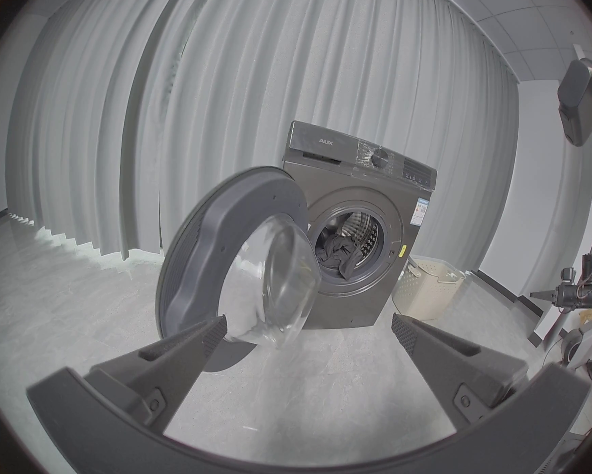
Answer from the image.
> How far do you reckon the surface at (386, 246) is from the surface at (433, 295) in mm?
About 582 mm
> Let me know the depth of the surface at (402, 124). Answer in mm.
About 915 mm
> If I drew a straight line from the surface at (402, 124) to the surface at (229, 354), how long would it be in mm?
About 1429 mm
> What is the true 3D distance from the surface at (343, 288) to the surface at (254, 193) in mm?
About 607 mm
